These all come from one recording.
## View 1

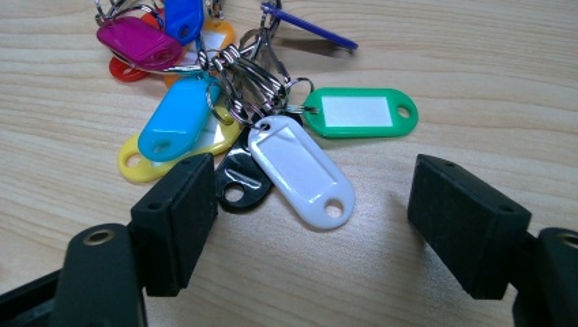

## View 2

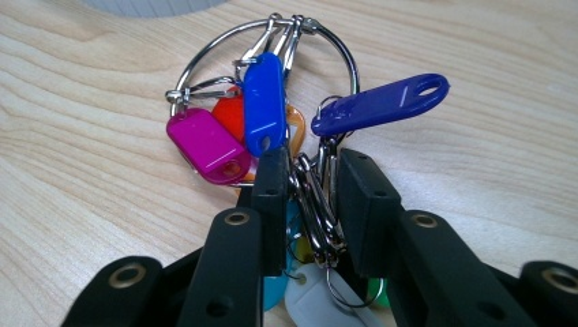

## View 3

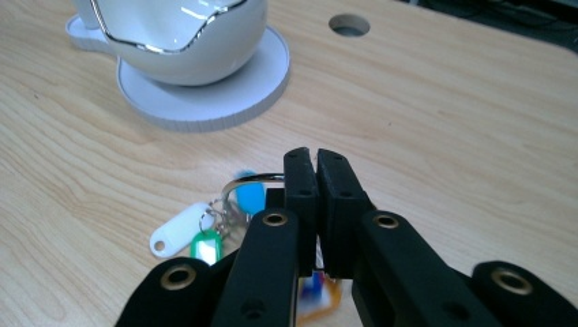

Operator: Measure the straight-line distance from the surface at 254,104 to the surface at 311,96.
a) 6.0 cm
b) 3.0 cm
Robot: a) 6.0 cm
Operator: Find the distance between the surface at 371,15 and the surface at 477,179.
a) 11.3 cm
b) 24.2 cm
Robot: b) 24.2 cm
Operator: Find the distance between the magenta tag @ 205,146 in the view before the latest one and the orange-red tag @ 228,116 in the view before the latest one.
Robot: 1.9 cm
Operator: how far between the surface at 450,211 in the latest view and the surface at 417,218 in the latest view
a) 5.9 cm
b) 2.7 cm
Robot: b) 2.7 cm
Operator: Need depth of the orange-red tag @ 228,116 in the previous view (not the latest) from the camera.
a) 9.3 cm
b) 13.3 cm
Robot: b) 13.3 cm
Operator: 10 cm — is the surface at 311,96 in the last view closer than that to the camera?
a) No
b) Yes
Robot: a) No
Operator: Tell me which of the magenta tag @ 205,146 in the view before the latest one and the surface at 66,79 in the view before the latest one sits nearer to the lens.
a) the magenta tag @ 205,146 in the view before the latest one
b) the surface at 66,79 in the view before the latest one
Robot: a) the magenta tag @ 205,146 in the view before the latest one
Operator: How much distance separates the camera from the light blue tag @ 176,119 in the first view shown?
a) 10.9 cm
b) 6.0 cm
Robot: a) 10.9 cm
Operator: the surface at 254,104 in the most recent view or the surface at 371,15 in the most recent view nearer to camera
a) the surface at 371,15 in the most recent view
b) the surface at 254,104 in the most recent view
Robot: b) the surface at 254,104 in the most recent view
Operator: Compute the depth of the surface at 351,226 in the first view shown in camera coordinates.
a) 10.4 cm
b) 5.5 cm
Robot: a) 10.4 cm
